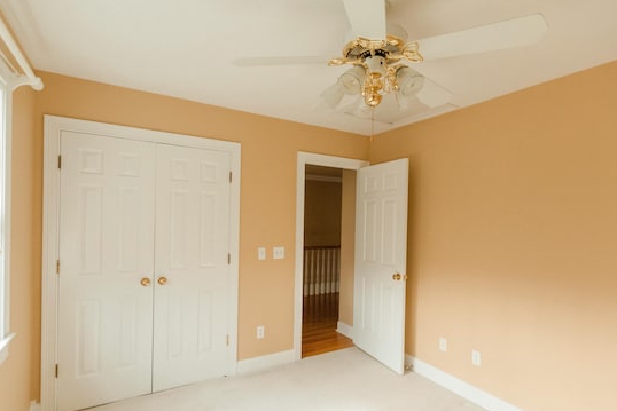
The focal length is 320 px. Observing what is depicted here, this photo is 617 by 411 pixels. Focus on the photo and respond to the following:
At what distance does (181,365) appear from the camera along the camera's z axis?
2.66m

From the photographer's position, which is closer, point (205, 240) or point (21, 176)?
point (21, 176)

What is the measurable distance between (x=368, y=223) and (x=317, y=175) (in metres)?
3.40

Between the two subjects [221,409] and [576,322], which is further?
[221,409]

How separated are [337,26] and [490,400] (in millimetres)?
2818

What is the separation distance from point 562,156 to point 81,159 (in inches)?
132

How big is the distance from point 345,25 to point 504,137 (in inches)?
60.8

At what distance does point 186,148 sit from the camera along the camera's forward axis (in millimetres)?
2738

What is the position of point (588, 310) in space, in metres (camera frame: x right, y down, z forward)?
(1.75, 0.66, 1.91)

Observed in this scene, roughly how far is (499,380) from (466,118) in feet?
6.92

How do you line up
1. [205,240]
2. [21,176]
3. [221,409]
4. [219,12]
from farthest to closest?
[205,240] → [221,409] → [21,176] → [219,12]

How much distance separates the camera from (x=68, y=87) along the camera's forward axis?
2.36 m

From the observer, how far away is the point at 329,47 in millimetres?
1907

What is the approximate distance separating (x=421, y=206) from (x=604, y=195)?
1.37 meters

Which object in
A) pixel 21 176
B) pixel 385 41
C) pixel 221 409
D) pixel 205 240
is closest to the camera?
pixel 385 41

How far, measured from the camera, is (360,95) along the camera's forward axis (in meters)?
1.76

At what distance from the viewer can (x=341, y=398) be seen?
2477mm

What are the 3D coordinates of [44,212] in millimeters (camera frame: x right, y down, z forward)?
(-1816, 53, 2243)

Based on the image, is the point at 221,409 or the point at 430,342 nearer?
the point at 221,409

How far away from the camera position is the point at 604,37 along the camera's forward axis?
168 centimetres

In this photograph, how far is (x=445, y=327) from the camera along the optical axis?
9.04ft

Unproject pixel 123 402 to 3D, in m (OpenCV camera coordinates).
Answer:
(-1.41, 1.51, 2.41)

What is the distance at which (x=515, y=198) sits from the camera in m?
2.33
